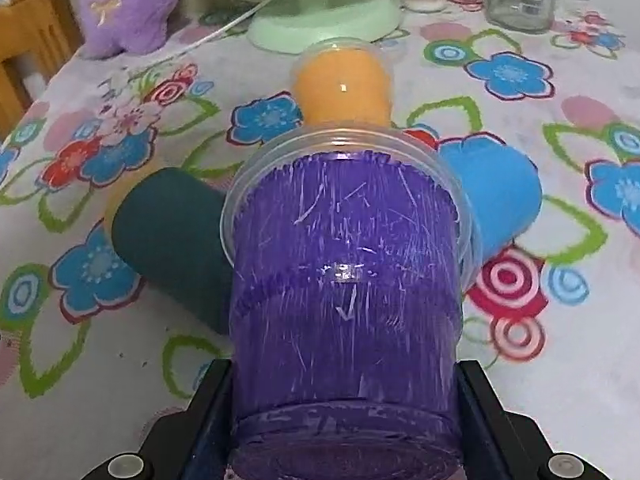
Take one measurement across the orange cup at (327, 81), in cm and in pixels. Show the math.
True size ≈ 6.9 cm
Opposite edges: (292, 80), (390, 83)
Apparent size = √((390 − 292)² + (83 − 80)²) = 98 px
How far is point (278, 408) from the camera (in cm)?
8.8
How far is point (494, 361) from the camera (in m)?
0.236
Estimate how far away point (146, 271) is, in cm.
25.5
